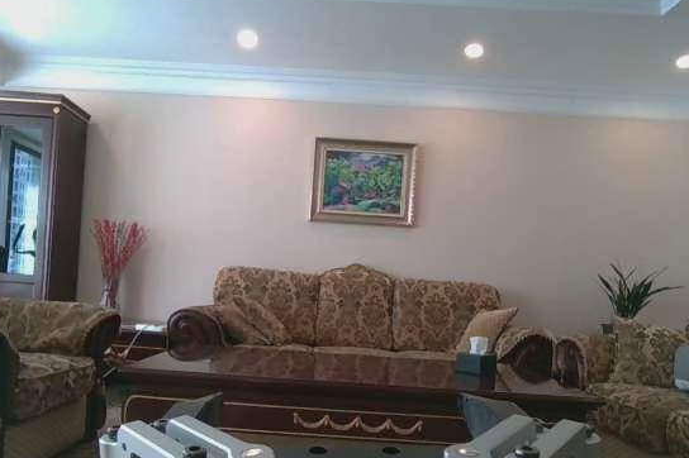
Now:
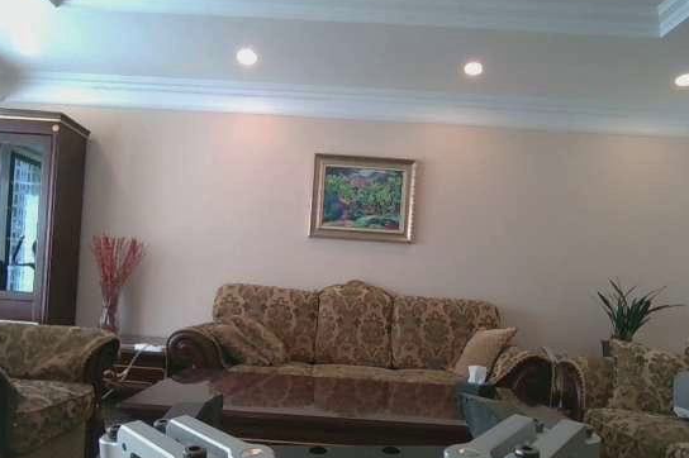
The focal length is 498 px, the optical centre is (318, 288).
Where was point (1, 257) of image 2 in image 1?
[2, 243]
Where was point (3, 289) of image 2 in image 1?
[3, 272]
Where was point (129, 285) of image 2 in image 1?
[130, 269]
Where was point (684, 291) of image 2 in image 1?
[684, 273]
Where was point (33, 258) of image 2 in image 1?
[33, 245]
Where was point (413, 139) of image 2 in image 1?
[414, 123]
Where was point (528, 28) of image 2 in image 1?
[529, 6]
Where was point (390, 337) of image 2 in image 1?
[391, 319]
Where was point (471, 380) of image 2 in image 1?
[473, 351]
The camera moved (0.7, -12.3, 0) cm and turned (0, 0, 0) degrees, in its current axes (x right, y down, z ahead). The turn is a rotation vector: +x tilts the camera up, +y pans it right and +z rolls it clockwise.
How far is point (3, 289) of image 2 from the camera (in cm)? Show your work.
Same point in image 1: (3, 272)
Lens distortion: small
Corrected for the turn = (3, 272) rotated by (0, 0, 0) degrees = (3, 272)
Disparity in y = 272 - 289 = -17 px
Pixels from centre = 272 - 288 = -16 px
Depth = (focal length * move down - pixels from centre * move ahead) / disparity = (498 * (-12.3) - (-16) * 0) / (-17) = (-6125.4 - 0) / (-17) = -6125.4 / (-17) = 360.3 cm
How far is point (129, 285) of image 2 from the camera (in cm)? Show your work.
Same point in image 1: (130, 269)
Lens distortion: small
Corrected for the turn = (130, 269) rotated by (0, 0, 0) degrees = (130, 269)
Disparity in y = 269 - 285 = -16 px
Pixels from centre = 269 - 288 = -19 px
Depth = (focal length * move down - pixels from centre * move ahead) / disparity = (498 * (-12.3) - (-19) * 0) / (-16) = (-6125.4 - 0) / (-16) = -6125.4 / (-16) = 382.8 cm
